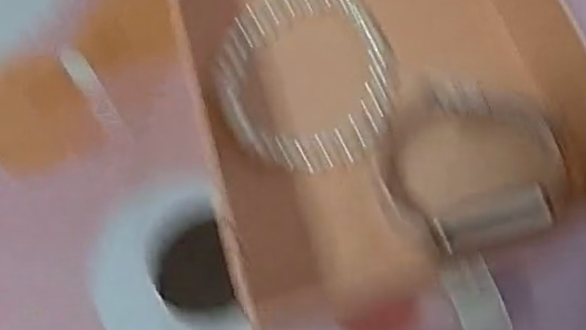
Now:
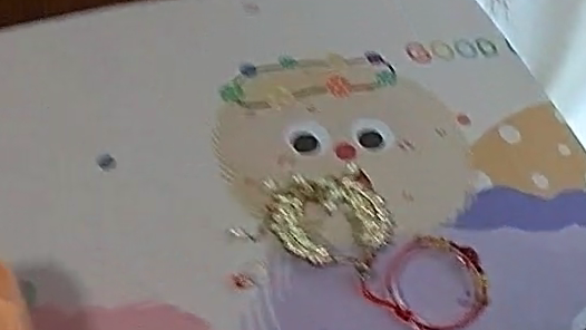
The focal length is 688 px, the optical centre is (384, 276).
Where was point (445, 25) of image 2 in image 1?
out of view
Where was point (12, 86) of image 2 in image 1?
out of view
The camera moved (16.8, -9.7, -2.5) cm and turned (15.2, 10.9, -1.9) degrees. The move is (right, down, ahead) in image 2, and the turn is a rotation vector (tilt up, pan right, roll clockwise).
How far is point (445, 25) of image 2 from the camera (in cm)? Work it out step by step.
In image 1: out of view, so can't triangulate
Estimated depth: about 54.0 cm
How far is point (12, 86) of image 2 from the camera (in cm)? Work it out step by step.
In image 1: out of view, so can't triangulate
Estimated depth: about 40.3 cm
